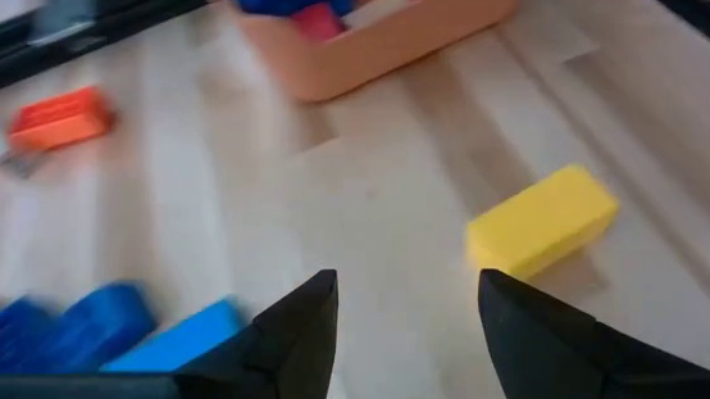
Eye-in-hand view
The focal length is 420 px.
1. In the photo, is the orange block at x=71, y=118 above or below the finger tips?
above
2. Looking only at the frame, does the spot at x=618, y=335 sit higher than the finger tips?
no
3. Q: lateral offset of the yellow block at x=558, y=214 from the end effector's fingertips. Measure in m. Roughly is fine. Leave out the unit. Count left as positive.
-0.07
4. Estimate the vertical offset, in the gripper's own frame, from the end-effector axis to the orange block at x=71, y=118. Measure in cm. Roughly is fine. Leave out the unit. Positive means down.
-2
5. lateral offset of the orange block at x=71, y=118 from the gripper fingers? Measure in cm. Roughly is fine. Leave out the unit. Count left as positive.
+23
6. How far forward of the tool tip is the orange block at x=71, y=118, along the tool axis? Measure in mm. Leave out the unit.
209
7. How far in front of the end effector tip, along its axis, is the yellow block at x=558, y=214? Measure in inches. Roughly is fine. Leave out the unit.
3
